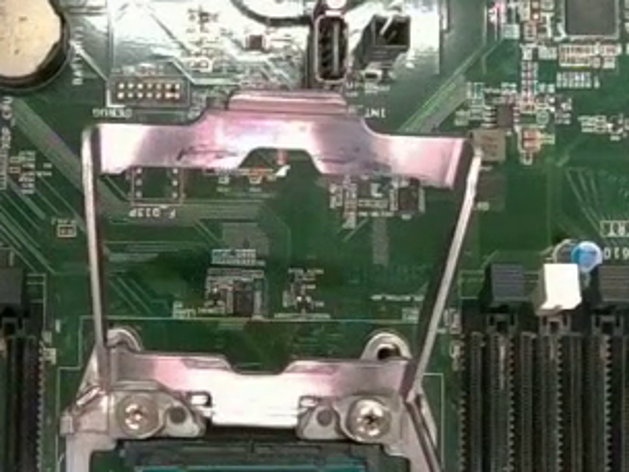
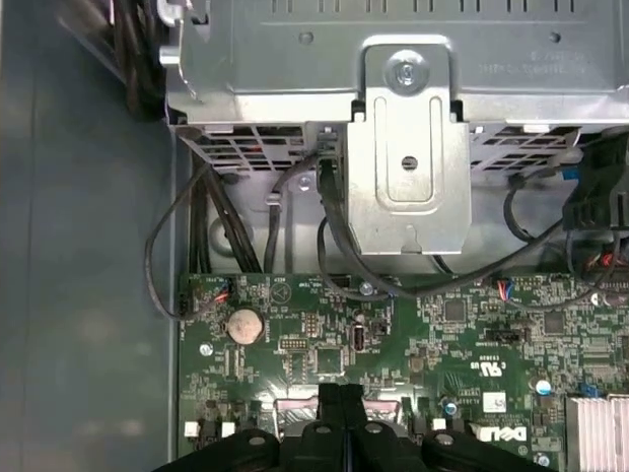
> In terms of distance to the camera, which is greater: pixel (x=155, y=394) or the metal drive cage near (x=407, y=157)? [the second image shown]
I'd go with pixel (x=155, y=394).
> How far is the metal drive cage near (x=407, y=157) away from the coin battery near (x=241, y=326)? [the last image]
My estimate is 134 millimeters.
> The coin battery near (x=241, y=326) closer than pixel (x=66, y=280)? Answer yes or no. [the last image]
no
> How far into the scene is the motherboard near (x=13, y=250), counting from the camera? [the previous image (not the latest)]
Estimated at 165 millimeters.
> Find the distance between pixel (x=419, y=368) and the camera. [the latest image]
I'd say 231 millimeters.
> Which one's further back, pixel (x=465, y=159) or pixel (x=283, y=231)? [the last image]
Pixel (x=283, y=231), it's more distant.
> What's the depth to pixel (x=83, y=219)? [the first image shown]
167 millimeters or so.
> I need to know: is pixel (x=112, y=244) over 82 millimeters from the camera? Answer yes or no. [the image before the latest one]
yes
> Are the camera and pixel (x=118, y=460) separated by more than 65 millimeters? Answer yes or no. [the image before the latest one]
yes
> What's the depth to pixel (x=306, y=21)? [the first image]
Looks like 177 millimeters.
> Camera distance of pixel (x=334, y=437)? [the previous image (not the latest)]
I'd say 165 millimeters.
